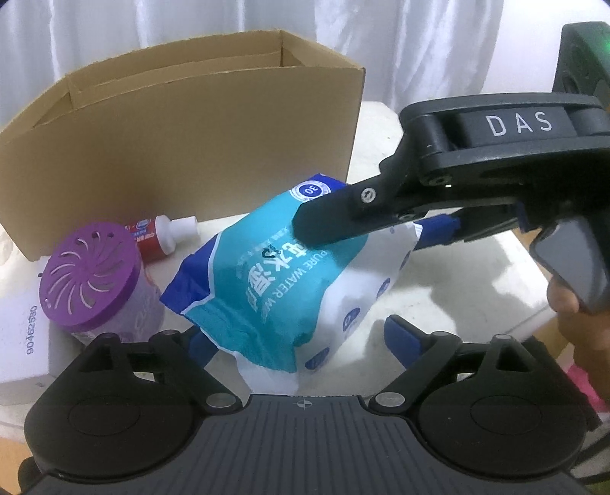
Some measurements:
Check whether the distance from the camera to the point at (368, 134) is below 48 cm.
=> yes
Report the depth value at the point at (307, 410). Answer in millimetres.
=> Measured from the camera, the point at (307, 410) is 60 mm away.
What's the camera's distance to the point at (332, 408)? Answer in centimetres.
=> The distance from the camera to the point at (332, 408) is 6.0 cm.
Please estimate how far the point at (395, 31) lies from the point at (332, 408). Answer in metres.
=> The segment joining the point at (395, 31) and the point at (332, 408) has a length of 0.672 m.
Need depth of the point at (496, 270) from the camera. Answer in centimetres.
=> The point at (496, 270) has a depth from the camera of 20.7 cm.
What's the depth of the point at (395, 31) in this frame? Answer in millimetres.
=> The distance from the camera to the point at (395, 31) is 442 mm.
